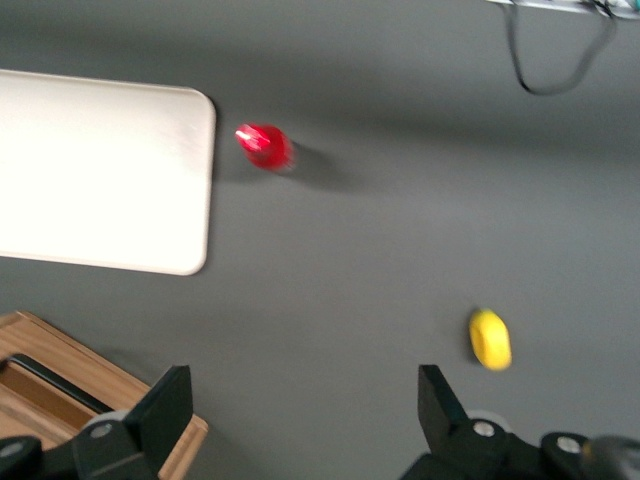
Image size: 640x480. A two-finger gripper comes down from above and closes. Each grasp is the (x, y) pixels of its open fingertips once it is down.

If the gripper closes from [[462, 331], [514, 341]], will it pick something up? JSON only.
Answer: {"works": true}

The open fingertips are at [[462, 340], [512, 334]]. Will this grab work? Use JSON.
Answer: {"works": true}

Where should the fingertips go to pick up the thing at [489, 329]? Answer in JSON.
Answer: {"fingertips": [[460, 340], [514, 334]]}

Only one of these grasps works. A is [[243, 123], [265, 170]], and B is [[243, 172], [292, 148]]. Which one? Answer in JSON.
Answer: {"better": "A", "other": "slips"}

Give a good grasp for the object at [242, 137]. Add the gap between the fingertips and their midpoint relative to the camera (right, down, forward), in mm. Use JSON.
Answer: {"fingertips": [[244, 114], [280, 170]], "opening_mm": 70, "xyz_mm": [-66, -104, 411]}

